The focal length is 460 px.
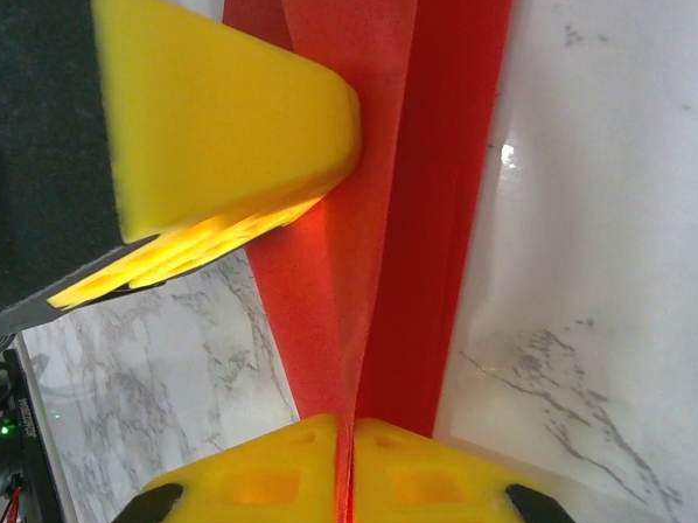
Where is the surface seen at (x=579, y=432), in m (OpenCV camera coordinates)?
(0.034, 0.025, 0.068)

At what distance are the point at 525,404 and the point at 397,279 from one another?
3.1 centimetres

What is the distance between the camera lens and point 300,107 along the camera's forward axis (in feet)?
0.233

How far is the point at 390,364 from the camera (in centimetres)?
8.9

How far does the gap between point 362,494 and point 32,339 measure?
39.4 centimetres

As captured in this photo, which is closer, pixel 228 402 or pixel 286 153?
pixel 286 153

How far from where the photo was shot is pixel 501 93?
75 millimetres

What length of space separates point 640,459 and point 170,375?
15.2cm

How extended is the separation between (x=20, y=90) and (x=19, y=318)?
0.119 feet

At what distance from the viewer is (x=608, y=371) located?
65 millimetres

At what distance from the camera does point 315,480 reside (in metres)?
0.065

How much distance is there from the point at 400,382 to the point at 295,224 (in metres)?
0.044

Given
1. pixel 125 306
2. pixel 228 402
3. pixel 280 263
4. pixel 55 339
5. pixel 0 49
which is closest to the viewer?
pixel 0 49

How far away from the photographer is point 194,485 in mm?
63

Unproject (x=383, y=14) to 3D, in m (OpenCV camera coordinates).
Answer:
(0.006, -0.046, 0.085)

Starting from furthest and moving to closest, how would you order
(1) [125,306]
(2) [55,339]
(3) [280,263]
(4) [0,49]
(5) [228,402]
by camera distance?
(2) [55,339], (1) [125,306], (5) [228,402], (3) [280,263], (4) [0,49]

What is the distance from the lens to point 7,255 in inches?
2.53

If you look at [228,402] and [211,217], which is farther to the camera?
[228,402]

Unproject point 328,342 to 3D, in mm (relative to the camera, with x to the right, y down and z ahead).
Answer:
(-5, 18, 103)

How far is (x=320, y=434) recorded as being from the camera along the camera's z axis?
8.0 cm

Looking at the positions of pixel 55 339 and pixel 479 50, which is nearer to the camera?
pixel 479 50

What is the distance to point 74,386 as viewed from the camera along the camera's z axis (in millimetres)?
272
